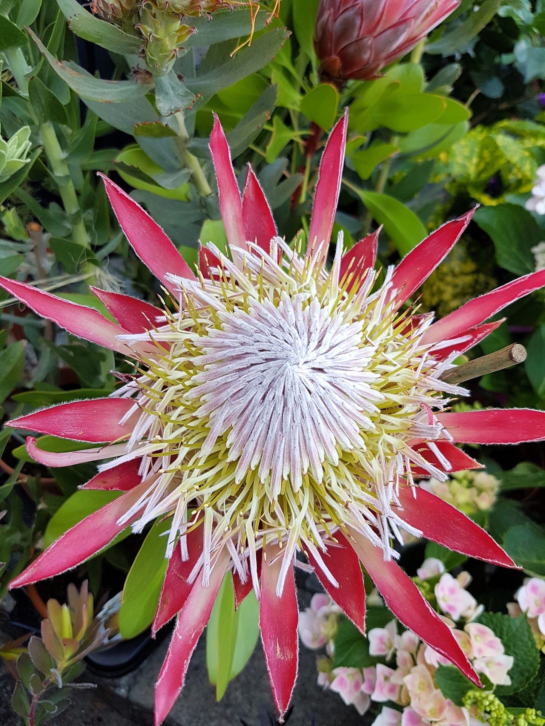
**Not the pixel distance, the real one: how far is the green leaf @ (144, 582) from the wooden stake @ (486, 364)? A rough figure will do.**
The real-world distance between the green leaf @ (144, 582) and the wooden stake @ (486, 364) is approximately 0.18m.

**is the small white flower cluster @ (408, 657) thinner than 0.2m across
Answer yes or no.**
yes

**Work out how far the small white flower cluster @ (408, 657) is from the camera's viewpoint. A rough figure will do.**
Looking through the camera, the small white flower cluster @ (408, 657) is about 0.37m away.

